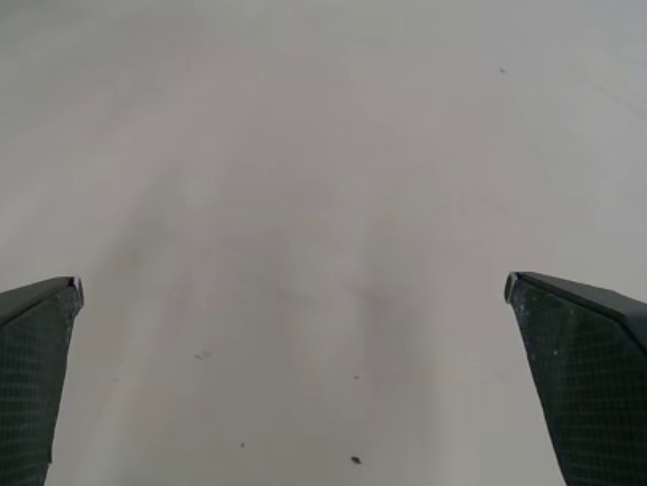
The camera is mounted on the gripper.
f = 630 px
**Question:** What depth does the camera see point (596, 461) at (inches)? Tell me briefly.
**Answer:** Roughly 3.2 inches.

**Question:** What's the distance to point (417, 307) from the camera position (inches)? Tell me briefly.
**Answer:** Point (417, 307) sits about 7.7 inches away.

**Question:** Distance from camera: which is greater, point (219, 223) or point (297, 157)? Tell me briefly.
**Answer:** That's point (297, 157).

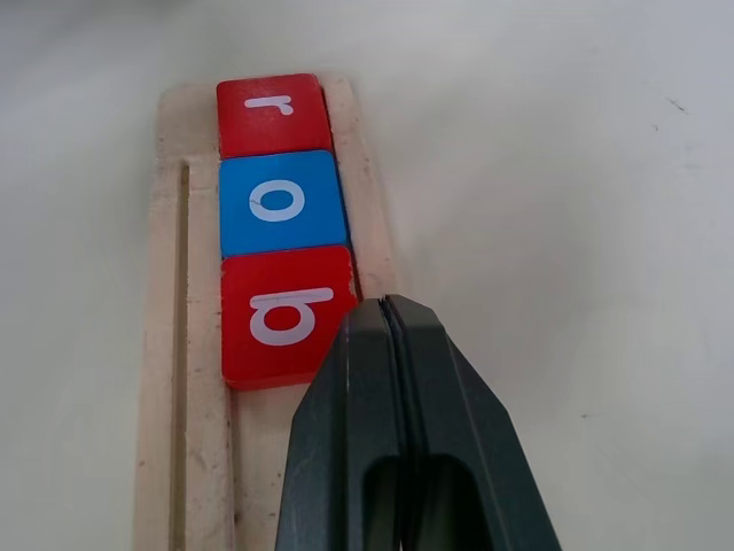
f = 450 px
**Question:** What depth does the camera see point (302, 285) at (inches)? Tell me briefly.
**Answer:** Roughly 4.3 inches.

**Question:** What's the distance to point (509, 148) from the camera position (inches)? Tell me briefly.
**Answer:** Point (509, 148) sits about 5.9 inches away.

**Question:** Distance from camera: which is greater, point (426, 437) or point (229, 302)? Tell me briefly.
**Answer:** That's point (229, 302).

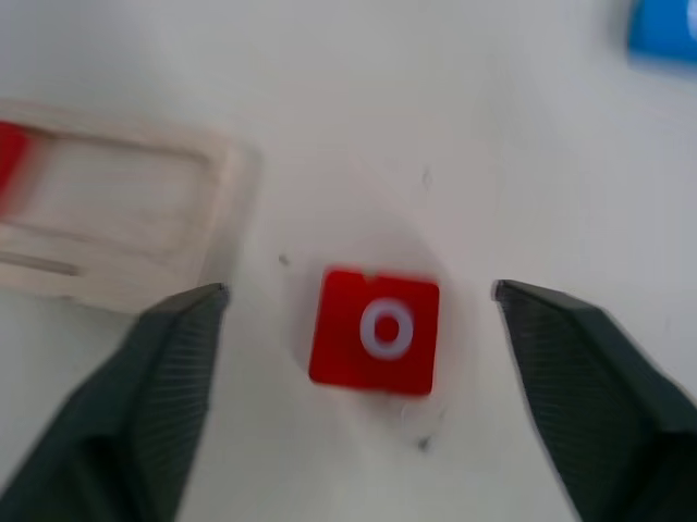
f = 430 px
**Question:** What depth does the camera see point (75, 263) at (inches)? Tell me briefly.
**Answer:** Roughly 5.3 inches.

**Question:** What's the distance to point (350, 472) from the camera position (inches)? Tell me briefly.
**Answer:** Point (350, 472) sits about 4.8 inches away.

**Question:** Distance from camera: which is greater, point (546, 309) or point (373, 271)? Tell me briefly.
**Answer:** That's point (373, 271).

